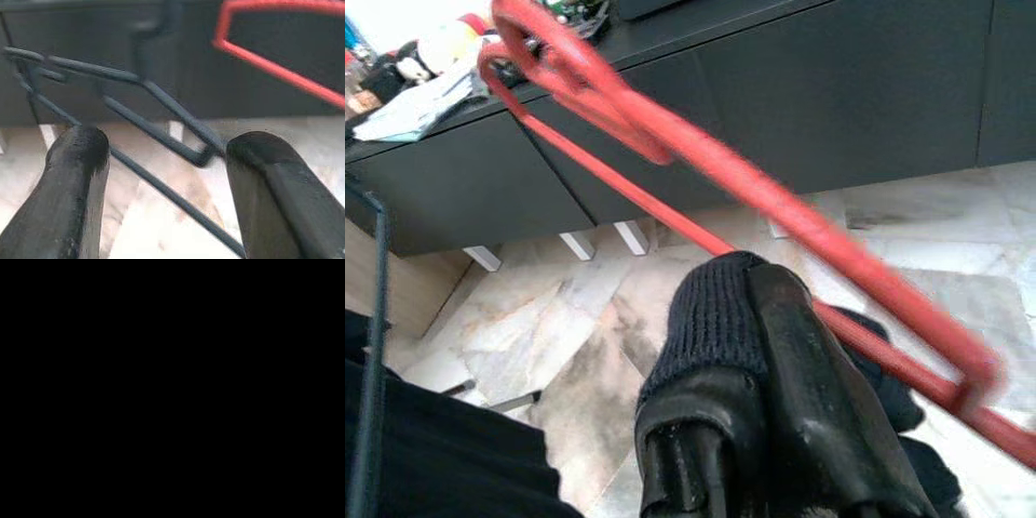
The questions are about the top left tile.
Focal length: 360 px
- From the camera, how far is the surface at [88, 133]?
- 0.095 m
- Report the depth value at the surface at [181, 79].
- 0.834 m
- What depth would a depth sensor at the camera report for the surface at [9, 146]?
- 1.129 m
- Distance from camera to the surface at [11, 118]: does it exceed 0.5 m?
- yes
